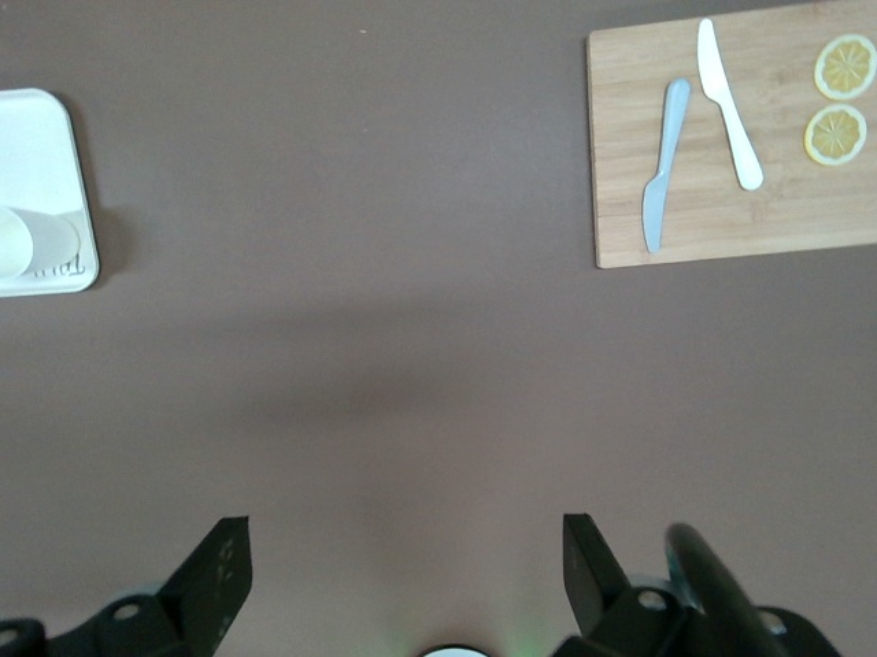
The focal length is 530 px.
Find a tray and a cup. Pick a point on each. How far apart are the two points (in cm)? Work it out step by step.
Tray: pixel (56, 152), depth ≈ 58.5 cm
Cup: pixel (29, 242), depth ≈ 52.7 cm
Difference across the image ≈ 11.1 cm
Depth difference = 58.5 − 52.7 = 5.8 cm
Straight-line distance = √(difference across the image² + depth difference²) = √(11.1² + 5.8²) = 12.5 cm
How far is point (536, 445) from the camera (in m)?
0.632
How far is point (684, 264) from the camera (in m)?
0.582
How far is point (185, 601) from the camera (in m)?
0.113
